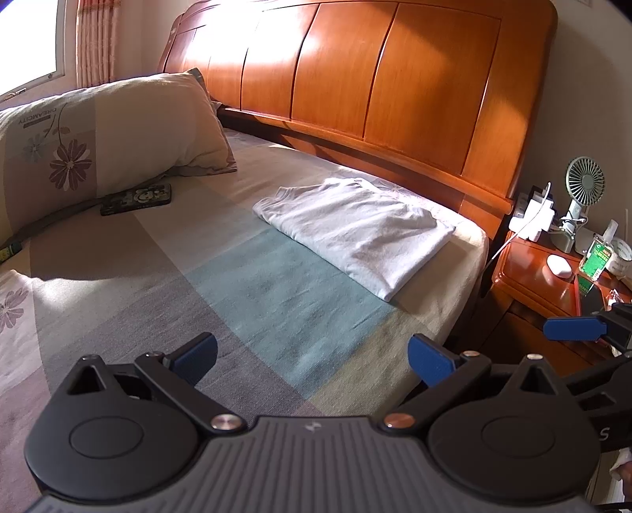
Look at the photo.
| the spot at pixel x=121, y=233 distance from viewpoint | 17.7 inches |
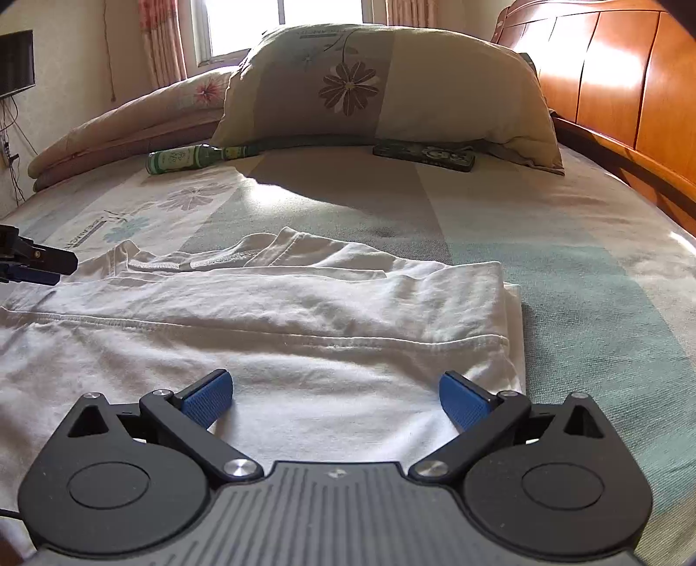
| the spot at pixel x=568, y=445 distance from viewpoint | 2.1 inches |
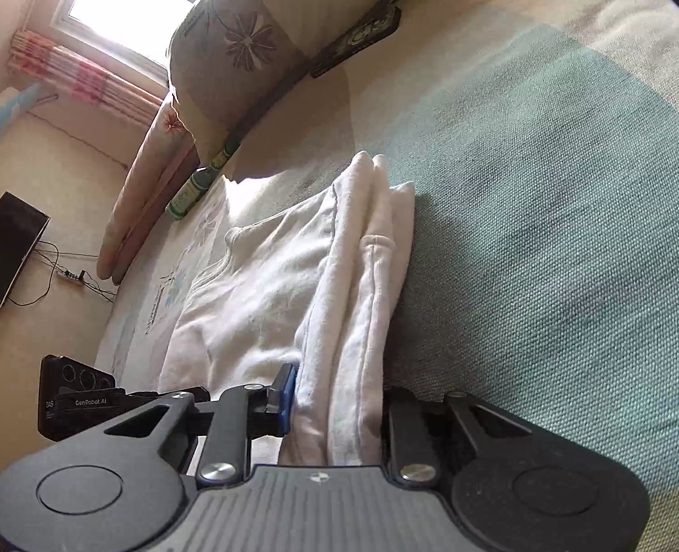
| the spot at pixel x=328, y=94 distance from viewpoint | 14.3 inches |
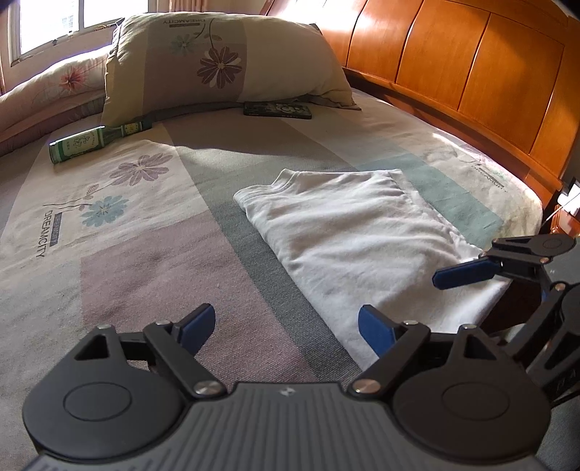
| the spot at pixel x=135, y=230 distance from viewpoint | 11.3 inches |
